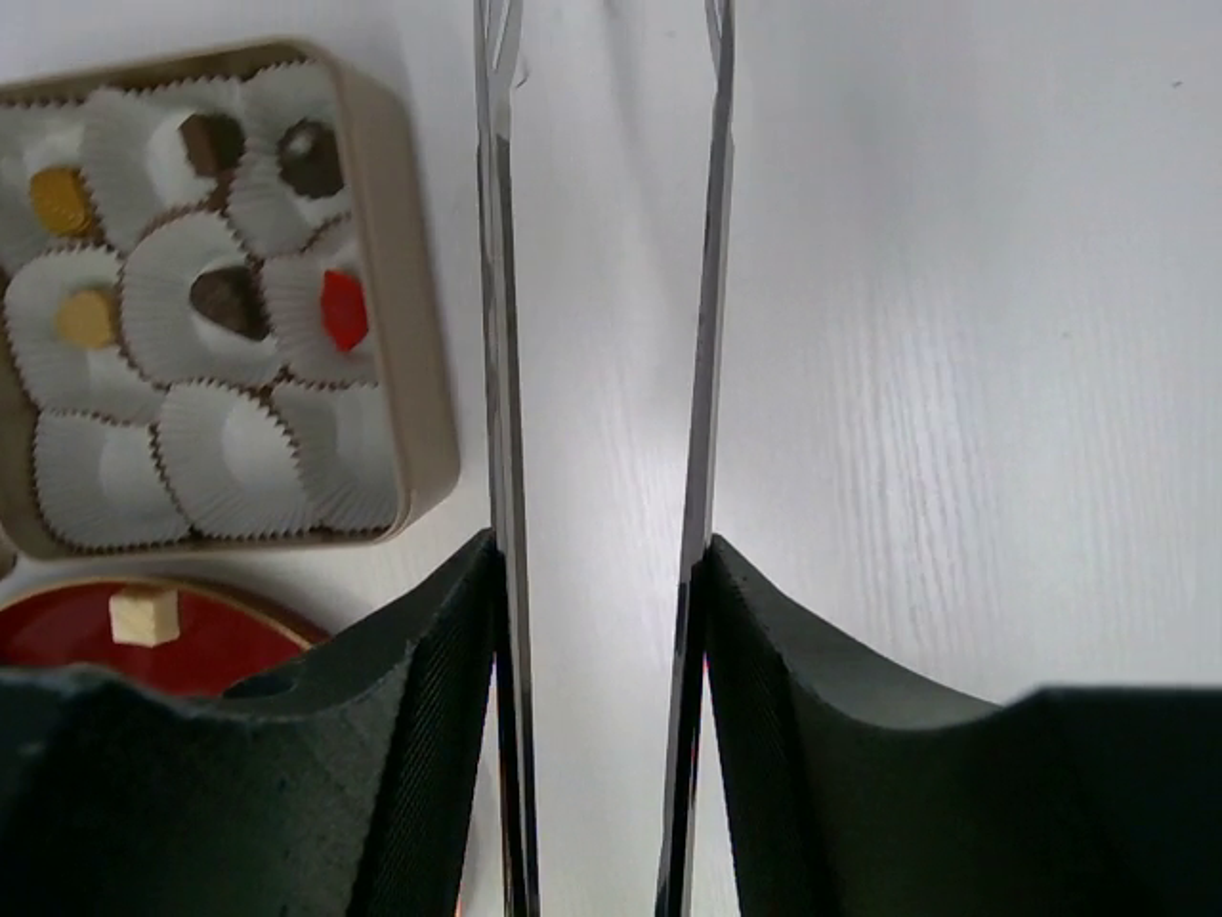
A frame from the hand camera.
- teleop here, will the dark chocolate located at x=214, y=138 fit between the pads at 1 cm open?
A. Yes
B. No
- B
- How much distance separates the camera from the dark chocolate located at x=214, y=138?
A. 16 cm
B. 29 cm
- B
